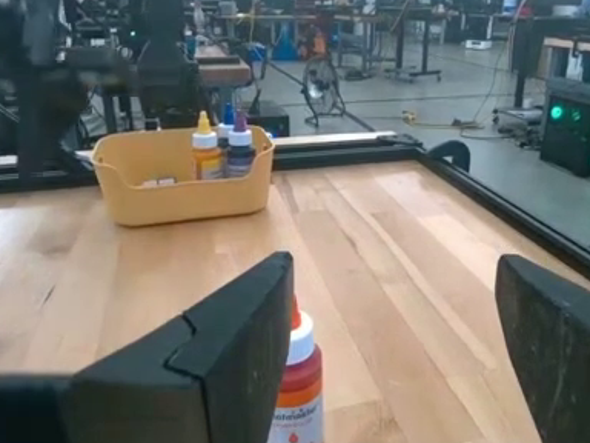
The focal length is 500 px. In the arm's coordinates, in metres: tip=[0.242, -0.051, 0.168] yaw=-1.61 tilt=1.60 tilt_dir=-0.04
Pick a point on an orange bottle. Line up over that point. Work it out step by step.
Orange bottle: at (297, 385)
Spot straight below the gripper: below the picture
Offset right in the picture ≈ -0.036 m
Offset up in the picture ≈ 0.100 m
Picture right, in the arm's axes = (cos(yaw), sin(yaw)) = (cos(-1.61), sin(-1.61)) = (-0.039, -0.999)
Picture up, in the arm's axes = (-sin(yaw), cos(yaw)) = (0.999, -0.039)
Move = offset right × picture right + offset up × picture up = -0.036 × (-0.039, -0.999) + 0.100 × (0.999, -0.039) = (0.101, 0.032) m
Target = tip + move = (0.242, -0.051) + (0.101, 0.032) = (0.343, -0.019) m
Distance to move = √(0.101² + 0.032²) = 0.106 m
Lined up before the move (within 0.02 m)? 0.106 ≥ 0.02, so no
